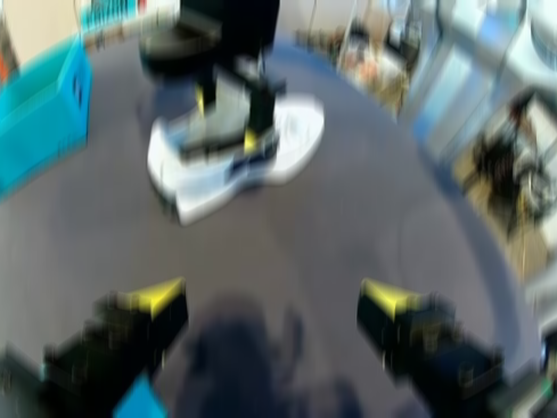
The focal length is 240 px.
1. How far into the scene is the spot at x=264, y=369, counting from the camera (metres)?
approx. 0.231 meters
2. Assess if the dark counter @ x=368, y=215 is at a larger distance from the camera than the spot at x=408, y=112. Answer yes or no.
no
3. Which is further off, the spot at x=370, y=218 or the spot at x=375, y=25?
the spot at x=375, y=25
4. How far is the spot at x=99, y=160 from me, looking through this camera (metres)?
approx. 0.338 meters
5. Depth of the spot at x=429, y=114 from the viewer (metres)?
approx. 0.640 meters
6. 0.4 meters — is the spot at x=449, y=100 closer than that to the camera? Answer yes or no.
no
